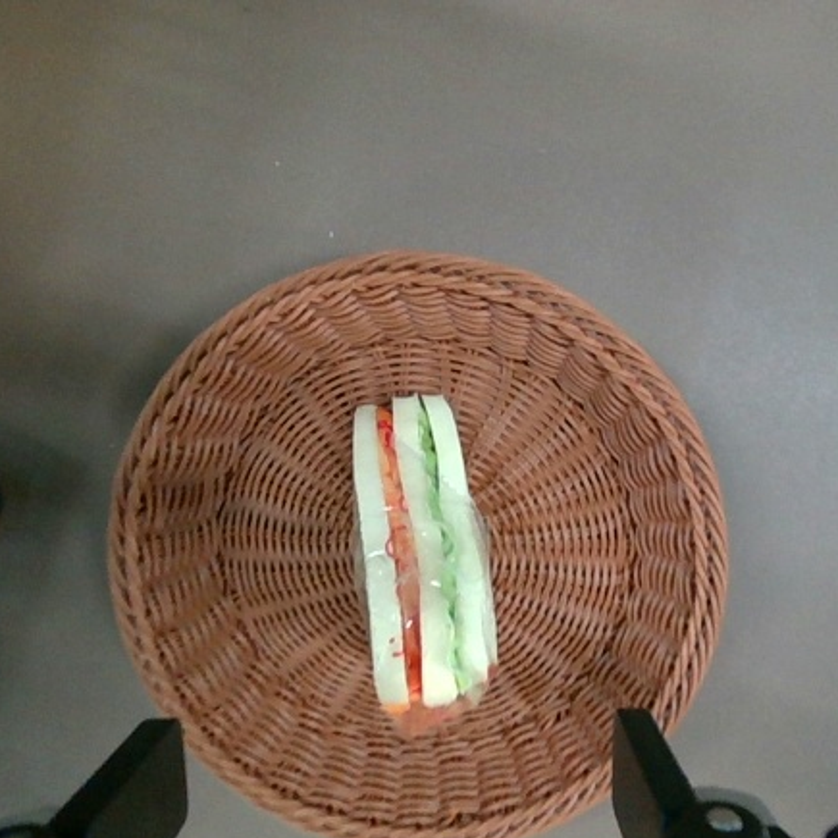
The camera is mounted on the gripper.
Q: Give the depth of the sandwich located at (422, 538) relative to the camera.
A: approx. 12.1 inches
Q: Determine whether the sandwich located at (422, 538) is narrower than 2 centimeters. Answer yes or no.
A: no
